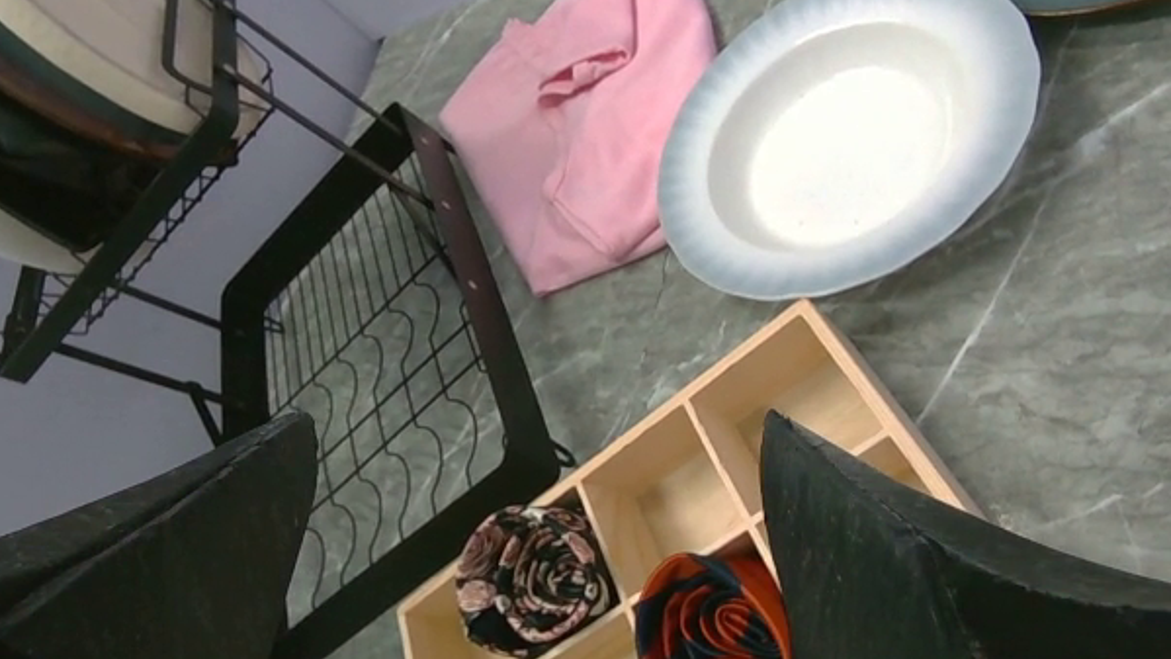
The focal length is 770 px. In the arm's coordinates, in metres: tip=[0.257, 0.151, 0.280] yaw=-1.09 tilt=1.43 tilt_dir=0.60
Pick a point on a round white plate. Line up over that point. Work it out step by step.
Round white plate: at (851, 128)
Spot straight below the gripper: (954, 615)
Offset right in the image ≈ 0.010 m (measured in the arm's xy plane; from this camera angle, the point appears left of the landing spot)
Offset up in the image ≈ 0.263 m
Image right, in the arm's axes = (cos(yaw), sin(yaw)) = (cos(-1.09), sin(-1.09)) = (0.462, -0.887)
Image up, in the arm's axes = (-sin(yaw), cos(yaw)) = (0.887, 0.462)
Move = offset right · image right + offset up · image up = 0.010 · (0.462, -0.887) + 0.263 · (0.887, 0.462) = (0.238, 0.113) m
Goal = tip + move = (0.257, 0.151) + (0.238, 0.113) = (0.495, 0.264) m
Length of the move = √(0.238² + 0.113²) = 0.263 m
Already lined up (within 0.02 m)? 0.263 ≥ 0.02, so no
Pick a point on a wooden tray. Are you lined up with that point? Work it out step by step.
Wooden tray: at (673, 487)
Spot straight below the gripper: (954, 615)
Offset right in the image ≈ -0.131 m
Offset up in the image ≈ 0.082 m
Image right, in the arm's axes = (cos(yaw), sin(yaw)) = (cos(-1.09), sin(-1.09)) = (0.462, -0.887)
Image up, in the arm's axes = (-sin(yaw), cos(yaw)) = (0.887, 0.462)
Move = offset right · image right + offset up · image up = -0.131 · (0.462, -0.887) + 0.082 · (0.887, 0.462) = (0.012, 0.154) m
Goal = tip + move = (0.257, 0.151) + (0.012, 0.154) = (0.269, 0.305) m
Length of the move = √(0.012² + 0.154²) = 0.154 m
Lined up (within 0.02 m)? 0.154 ≥ 0.02, so no
